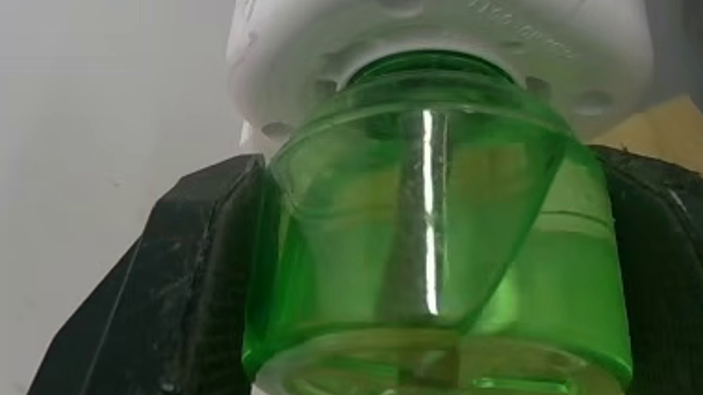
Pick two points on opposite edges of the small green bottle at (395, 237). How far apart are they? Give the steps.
True size ≈ 3.8 cm
Edges: (260, 237), (613, 237)
Apparent size = 613 - 260 = 353 px
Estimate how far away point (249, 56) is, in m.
0.091
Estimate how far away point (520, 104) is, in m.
0.082
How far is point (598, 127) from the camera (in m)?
0.104
